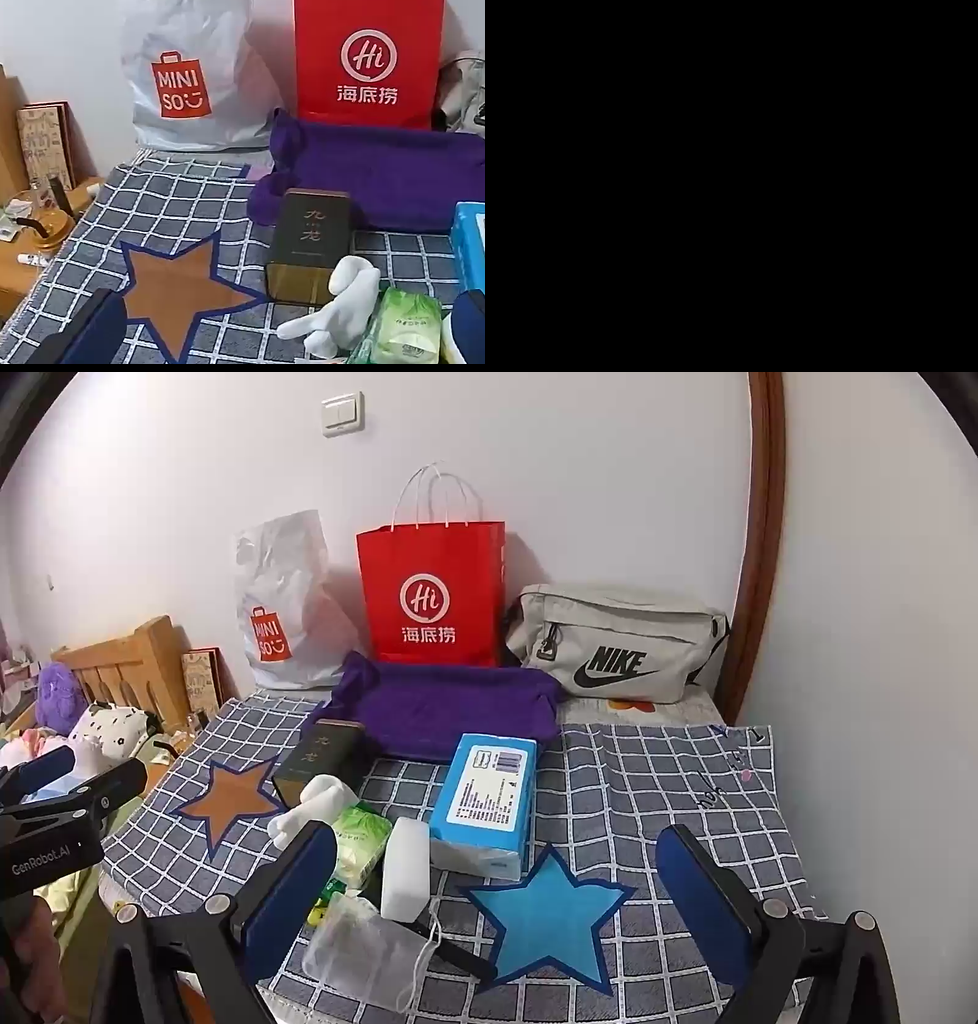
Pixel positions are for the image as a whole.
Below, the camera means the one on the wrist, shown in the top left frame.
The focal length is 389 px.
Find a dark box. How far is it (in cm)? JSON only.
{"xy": [309, 242], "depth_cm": 37.4}
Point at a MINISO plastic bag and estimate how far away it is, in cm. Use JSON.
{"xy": [189, 59], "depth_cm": 50.6}
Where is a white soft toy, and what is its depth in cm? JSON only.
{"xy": [344, 302], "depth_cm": 31.3}
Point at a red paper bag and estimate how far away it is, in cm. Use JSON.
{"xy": [369, 47], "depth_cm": 55.4}
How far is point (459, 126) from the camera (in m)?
0.623
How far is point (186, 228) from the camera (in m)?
0.483
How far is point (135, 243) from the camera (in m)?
0.453
